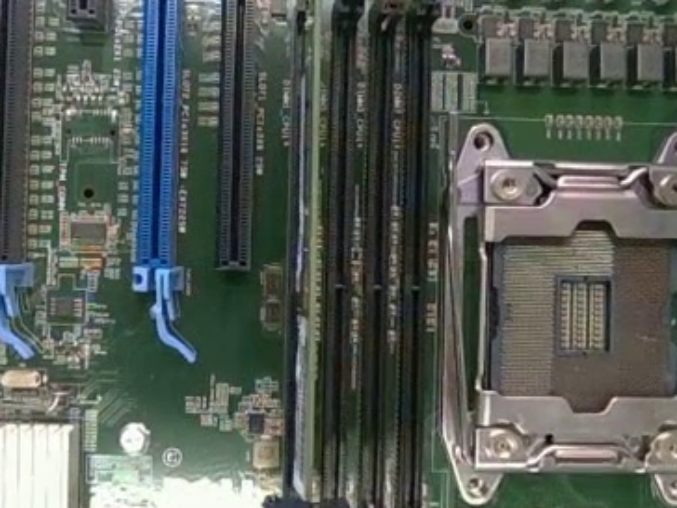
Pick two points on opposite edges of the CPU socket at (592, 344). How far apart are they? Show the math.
Real size ≈ 8.4 cm
Opposite edges: (592, 164), (592, 471)
Apparent size = 471 − 164 = 307 px
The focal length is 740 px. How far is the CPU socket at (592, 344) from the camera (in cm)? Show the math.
Depth = focal length × real size ÷ apparent size = 740 × 8.4 ÷ 307 = 20.2 cm
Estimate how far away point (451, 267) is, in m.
0.200
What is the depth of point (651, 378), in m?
0.201
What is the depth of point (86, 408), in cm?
20.0
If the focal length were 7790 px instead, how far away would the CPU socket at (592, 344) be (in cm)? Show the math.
Depth = focal length × real size ÷ apparent size = 7790 × 8.4 ÷ 307 = 213.1 cm
